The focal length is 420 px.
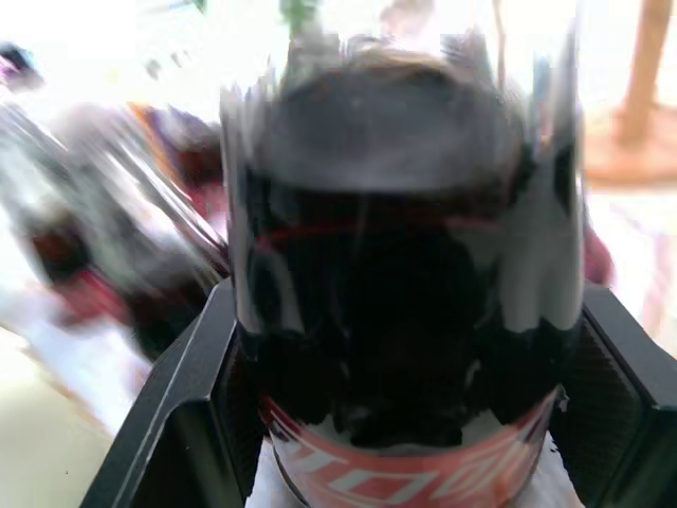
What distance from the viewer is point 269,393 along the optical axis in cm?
6.2

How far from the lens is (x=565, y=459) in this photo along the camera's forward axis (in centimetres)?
6.7

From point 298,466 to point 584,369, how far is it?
0.155 feet

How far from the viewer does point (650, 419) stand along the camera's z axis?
0.182ft

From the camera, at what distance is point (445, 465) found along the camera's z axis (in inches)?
2.25

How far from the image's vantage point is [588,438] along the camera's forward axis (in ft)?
0.210

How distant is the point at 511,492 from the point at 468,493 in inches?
0.48

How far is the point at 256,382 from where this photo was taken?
6.4 cm

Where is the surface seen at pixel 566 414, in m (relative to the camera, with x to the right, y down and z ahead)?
(0.038, 0.026, 0.068)

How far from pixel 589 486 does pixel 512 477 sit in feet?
0.037

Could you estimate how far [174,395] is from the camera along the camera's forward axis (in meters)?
0.058

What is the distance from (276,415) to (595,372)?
1.93 inches

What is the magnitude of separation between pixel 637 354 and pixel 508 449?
24 millimetres

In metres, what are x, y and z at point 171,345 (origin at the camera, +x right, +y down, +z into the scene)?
(-0.026, 0.015, 0.066)

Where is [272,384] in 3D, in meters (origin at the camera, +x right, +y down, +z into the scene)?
(-0.009, 0.019, 0.060)

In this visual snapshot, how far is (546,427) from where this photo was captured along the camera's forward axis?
0.222ft

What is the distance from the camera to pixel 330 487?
0.206 ft
